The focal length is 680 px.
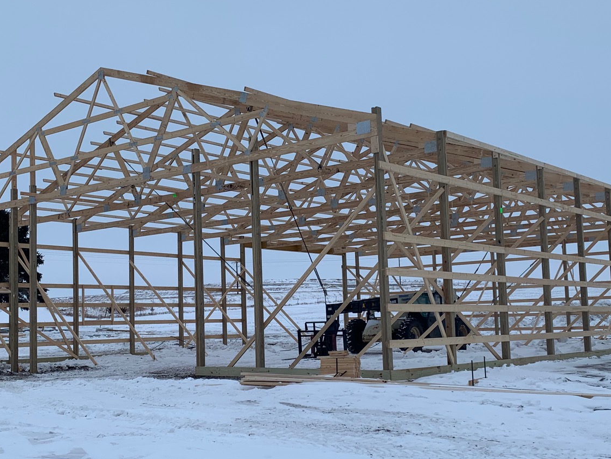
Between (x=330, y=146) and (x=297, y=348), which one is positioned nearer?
(x=330, y=146)

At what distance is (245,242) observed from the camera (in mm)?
23164

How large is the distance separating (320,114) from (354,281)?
15.0 m

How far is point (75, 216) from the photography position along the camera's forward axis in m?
18.4

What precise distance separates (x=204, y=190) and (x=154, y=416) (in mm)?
7388

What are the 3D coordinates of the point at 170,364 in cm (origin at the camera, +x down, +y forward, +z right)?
(340, 1688, -340)

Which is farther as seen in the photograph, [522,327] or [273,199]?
[522,327]

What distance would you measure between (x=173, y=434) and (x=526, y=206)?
597 inches

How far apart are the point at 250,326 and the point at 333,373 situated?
24074mm

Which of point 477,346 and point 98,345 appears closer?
point 477,346

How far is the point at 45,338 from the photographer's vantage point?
17.0m

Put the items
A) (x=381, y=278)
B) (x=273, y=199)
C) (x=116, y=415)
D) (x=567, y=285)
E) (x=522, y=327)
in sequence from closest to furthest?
(x=116, y=415), (x=381, y=278), (x=567, y=285), (x=273, y=199), (x=522, y=327)

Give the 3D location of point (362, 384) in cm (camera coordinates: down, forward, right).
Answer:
(222, 973, 81)

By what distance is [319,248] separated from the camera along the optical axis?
2258cm

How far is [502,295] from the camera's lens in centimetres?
1393

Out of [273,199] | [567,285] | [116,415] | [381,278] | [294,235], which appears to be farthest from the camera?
[294,235]

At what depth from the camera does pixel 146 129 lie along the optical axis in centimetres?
1489

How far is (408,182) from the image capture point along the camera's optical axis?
16.6m

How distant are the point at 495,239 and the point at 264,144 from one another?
16.7 feet

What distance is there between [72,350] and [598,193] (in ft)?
48.8

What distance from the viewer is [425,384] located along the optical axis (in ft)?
32.2

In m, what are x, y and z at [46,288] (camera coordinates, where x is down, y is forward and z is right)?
(1.54, 17.52, -6.78)

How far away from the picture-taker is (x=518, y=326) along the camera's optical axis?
18.6 m
